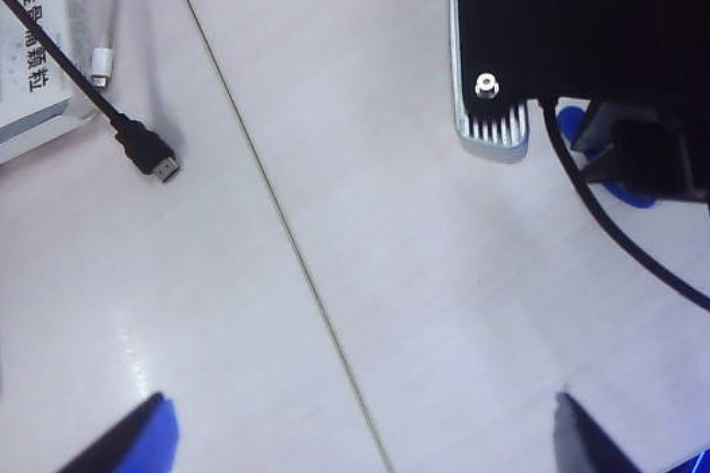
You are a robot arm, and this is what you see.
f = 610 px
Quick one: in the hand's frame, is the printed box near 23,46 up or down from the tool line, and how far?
Move 4 centimeters down.
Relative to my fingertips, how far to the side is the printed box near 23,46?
Looks like 24 centimeters left.
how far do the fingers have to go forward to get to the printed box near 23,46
I'd say 31 centimeters.
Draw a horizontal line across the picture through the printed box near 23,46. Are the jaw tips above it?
No.
